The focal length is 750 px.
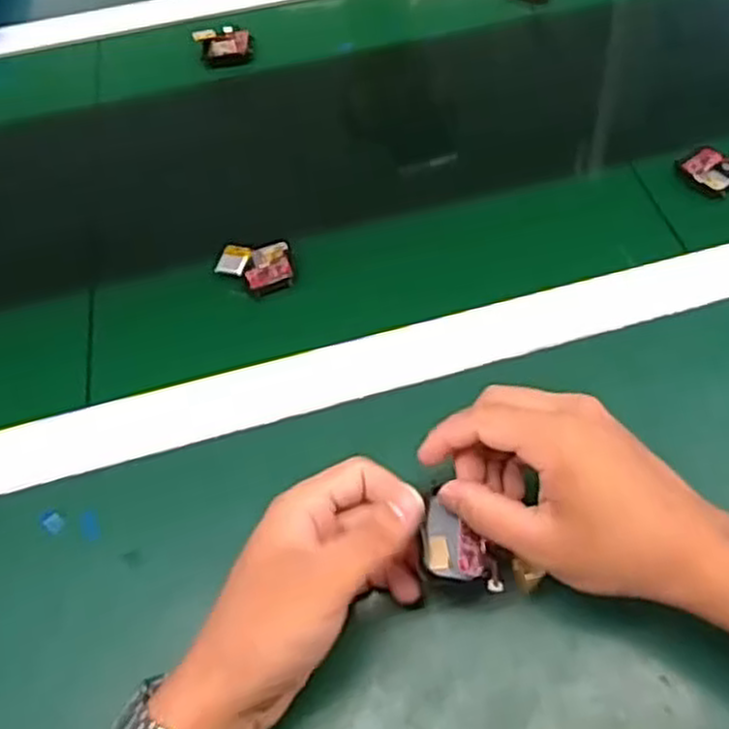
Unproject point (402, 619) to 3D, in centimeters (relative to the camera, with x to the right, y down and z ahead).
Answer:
(2.4, 12.5, 42.0)

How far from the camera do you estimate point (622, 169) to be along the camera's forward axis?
54.5cm

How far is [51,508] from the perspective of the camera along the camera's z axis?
470 millimetres

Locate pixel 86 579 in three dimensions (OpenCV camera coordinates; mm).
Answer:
(-145, 107, 454)

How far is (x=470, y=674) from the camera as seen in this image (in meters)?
0.40

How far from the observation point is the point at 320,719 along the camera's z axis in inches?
15.88

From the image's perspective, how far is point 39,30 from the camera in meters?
0.69

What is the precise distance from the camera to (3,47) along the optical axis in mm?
694

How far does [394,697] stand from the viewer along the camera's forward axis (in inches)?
15.80

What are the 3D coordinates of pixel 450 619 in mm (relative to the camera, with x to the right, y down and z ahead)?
(48, 124, 414)

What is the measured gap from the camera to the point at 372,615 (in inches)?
16.80

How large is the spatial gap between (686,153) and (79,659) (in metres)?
0.51

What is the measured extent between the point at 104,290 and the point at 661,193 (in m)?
0.41

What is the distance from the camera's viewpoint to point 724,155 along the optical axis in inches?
20.30
